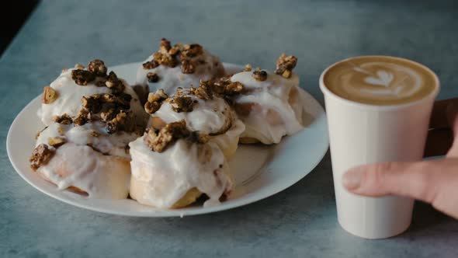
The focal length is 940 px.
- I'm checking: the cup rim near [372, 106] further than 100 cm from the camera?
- No.
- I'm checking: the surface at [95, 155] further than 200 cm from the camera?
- No.
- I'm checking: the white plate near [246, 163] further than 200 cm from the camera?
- No.
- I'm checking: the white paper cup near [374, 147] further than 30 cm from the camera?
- Yes.
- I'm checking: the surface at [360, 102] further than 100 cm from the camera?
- No.
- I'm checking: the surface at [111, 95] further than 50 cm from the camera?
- Yes.
